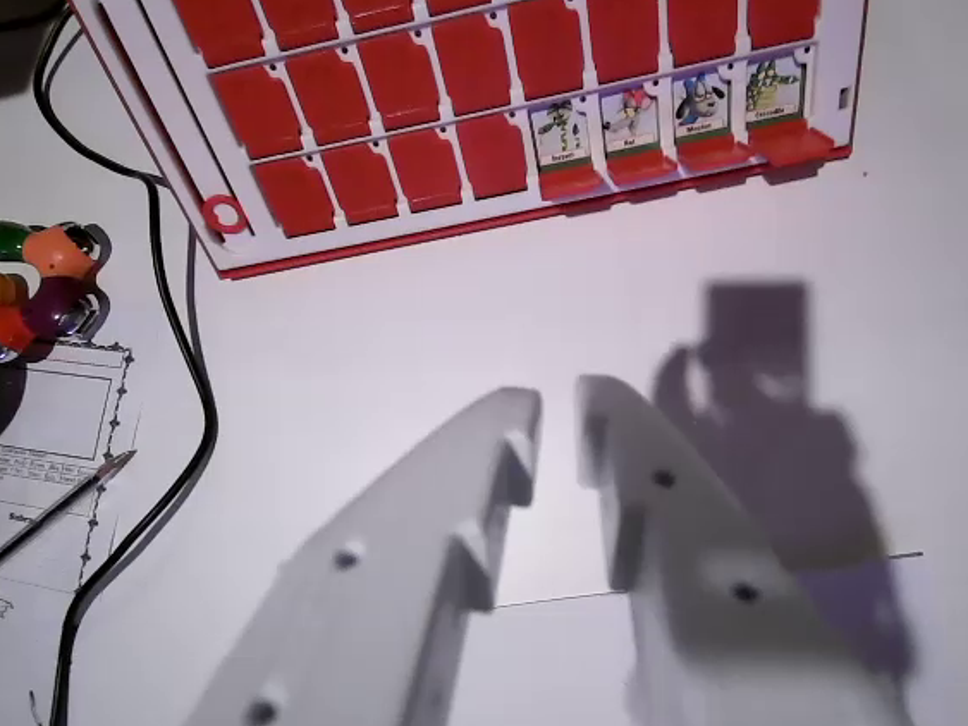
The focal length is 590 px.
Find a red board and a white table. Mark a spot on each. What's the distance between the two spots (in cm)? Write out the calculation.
Red board: at (470, 61), depth ≈ 24.7 cm
White table: at (917, 284), depth ≈ 26.9 cm
Gap across the image ≈ 21.9 cm
Depth gap = 26.9 − 24.7 = 2.2 cm
Total distance = √(gap across the image² + depth gap²) = √(21.9² + 2.2²) = 22.0 cm
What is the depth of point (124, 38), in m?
0.234
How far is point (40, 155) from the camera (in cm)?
33.5
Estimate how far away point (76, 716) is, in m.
0.278
